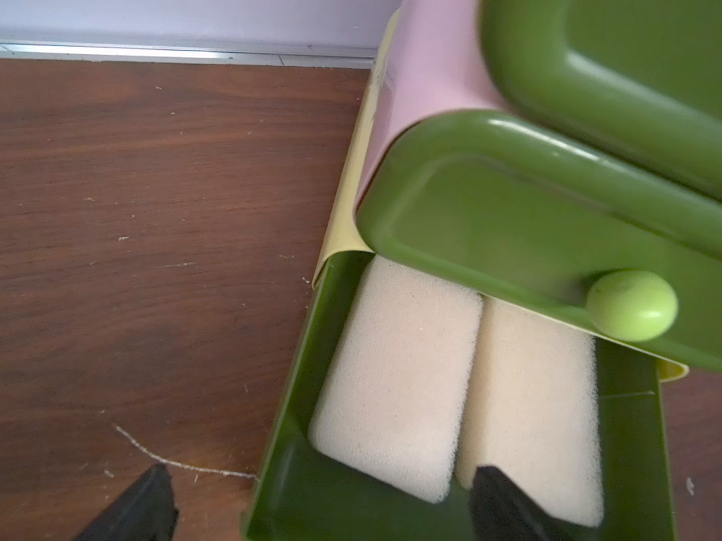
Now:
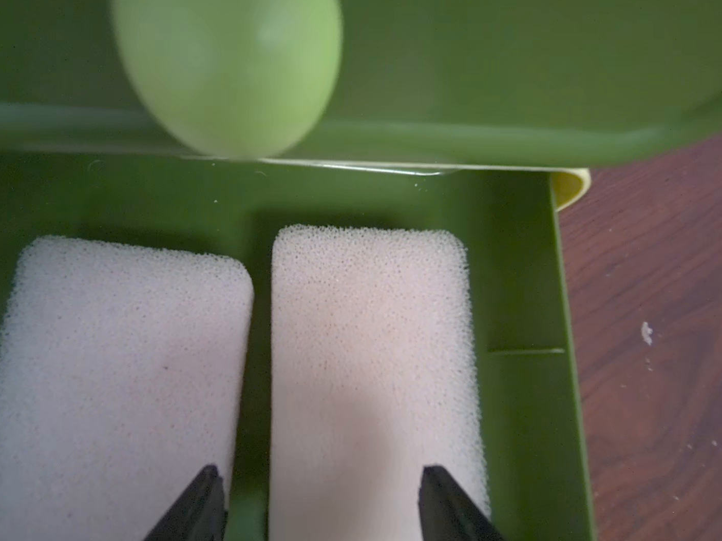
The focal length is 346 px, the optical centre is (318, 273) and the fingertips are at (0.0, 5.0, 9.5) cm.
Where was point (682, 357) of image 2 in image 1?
[714, 514]
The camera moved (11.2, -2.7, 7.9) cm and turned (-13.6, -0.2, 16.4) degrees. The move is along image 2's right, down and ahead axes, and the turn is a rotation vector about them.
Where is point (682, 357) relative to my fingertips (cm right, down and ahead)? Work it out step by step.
Match in image 1: (714, 514)
Lens distortion: small, but non-square pixels can throw off triangulation
Estimated depth ≈ 17.0 cm
Right of the camera ≈ 18.0 cm
Down from the camera ≈ 3.8 cm
From the fingertips = (right, down, depth) - fingertips = (18.0, 3.8, 17.0) - (0.0, 5.0, 9.5) = (18.0, -1.2, 7.5) cm
If I closed now, would that point be between the fingertips? no
